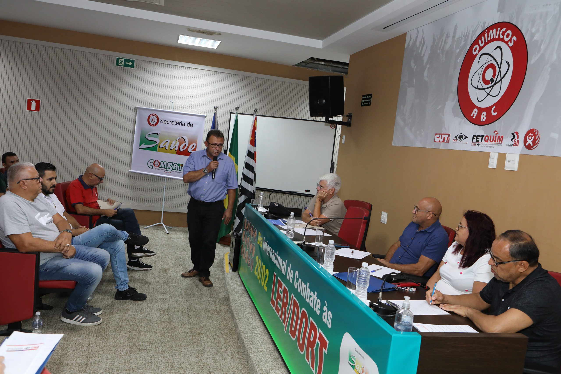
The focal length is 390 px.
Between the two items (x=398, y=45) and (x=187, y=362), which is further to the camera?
(x=398, y=45)

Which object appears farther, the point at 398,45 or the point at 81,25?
the point at 81,25

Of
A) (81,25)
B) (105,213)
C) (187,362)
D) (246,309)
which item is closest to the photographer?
(187,362)

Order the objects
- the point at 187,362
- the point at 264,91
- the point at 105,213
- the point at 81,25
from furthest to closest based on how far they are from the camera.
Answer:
the point at 264,91 > the point at 81,25 > the point at 105,213 > the point at 187,362

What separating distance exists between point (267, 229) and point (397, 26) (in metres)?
2.49

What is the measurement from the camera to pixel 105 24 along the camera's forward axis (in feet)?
17.4

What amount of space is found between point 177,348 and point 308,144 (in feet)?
13.7

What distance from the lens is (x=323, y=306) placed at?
81.5 inches

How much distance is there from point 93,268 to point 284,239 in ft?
4.66

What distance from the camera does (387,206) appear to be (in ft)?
14.2

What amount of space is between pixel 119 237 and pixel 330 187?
6.75ft

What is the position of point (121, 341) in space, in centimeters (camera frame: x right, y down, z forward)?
(-114, 111, 284)

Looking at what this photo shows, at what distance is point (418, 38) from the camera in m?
3.96

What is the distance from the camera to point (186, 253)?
16.8 feet

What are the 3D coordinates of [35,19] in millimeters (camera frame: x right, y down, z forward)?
(-3379, -2315, 5453)

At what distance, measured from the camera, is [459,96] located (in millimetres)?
3359

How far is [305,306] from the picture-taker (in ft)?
7.64

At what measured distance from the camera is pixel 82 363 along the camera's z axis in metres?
2.50

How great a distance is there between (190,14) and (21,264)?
347cm

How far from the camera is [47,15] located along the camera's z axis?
5.14 m

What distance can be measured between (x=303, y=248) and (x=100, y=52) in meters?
5.06

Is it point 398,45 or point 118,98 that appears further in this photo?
point 118,98

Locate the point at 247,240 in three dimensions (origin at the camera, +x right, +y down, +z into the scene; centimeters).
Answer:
(-33, 54, 396)
